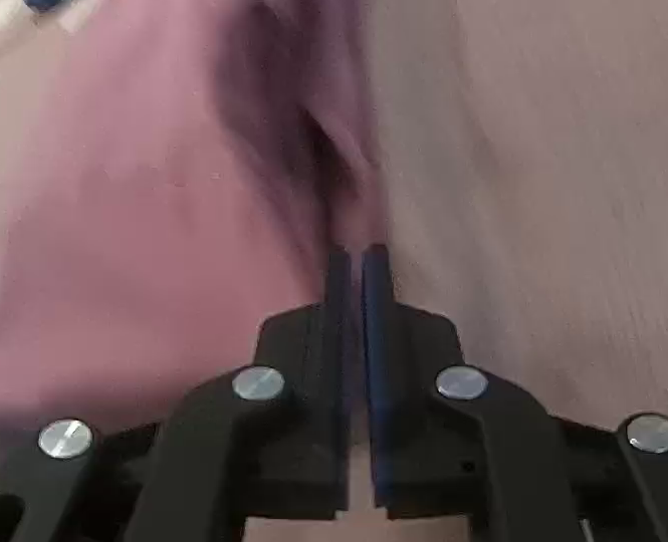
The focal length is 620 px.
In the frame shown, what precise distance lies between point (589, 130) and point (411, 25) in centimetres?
7.9

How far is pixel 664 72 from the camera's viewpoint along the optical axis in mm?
127

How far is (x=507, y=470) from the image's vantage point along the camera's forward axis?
0.07 meters

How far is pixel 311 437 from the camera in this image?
0.275ft

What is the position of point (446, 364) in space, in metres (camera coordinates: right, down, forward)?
(0.017, 0.015, 0.094)

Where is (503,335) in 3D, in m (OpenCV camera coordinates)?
(0.037, 0.016, 0.135)

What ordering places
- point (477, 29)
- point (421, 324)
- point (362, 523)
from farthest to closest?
point (477, 29), point (362, 523), point (421, 324)

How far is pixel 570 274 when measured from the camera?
0.13 m

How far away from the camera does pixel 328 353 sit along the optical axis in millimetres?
98

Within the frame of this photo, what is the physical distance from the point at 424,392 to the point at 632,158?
79 millimetres

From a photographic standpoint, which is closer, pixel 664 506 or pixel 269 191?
pixel 664 506

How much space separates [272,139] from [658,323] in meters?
0.10

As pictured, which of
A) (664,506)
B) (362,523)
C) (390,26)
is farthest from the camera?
(390,26)

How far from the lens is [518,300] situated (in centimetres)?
13.6

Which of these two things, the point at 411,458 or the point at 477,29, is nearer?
the point at 411,458

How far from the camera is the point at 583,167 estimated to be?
0.14 metres

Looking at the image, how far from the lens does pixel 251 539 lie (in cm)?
15.5

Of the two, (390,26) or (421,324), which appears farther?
(390,26)

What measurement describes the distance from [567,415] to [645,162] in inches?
2.29

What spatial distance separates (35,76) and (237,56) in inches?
13.53

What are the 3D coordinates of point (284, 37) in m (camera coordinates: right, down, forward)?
(-0.015, -0.069, 0.175)

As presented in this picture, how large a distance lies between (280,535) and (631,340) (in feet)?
0.32

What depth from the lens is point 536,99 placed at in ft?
0.49
